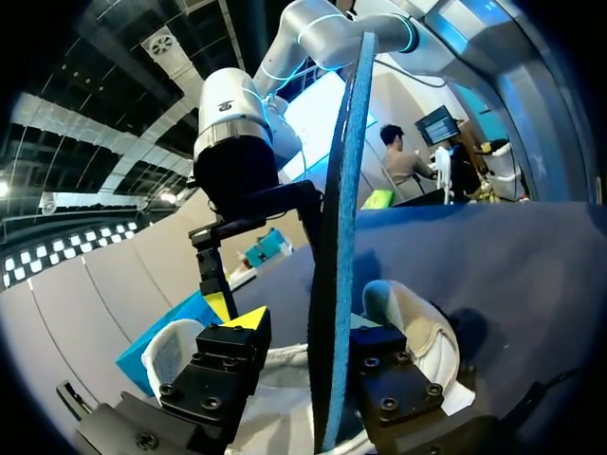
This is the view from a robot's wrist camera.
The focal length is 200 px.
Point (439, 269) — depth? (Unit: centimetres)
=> 22.8 cm
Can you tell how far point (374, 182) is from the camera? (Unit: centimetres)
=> 204.6 cm
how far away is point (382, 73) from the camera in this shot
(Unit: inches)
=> 75.8 in
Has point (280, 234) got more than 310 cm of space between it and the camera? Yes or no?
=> no
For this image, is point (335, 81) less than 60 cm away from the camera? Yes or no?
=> no
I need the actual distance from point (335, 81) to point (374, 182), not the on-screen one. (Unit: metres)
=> 1.144 m
